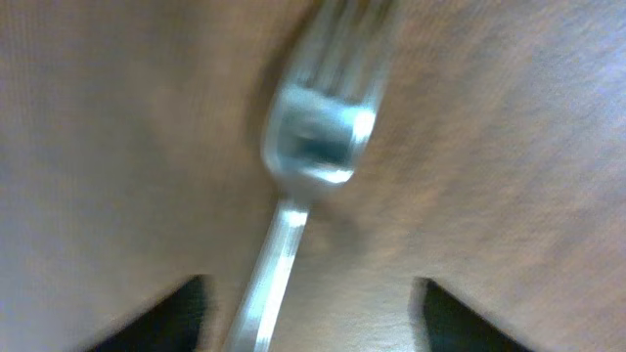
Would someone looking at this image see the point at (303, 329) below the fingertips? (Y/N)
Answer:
Y
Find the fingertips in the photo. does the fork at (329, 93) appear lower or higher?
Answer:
higher
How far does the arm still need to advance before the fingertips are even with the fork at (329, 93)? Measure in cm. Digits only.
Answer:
2.6
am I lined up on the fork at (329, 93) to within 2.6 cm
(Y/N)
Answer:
N
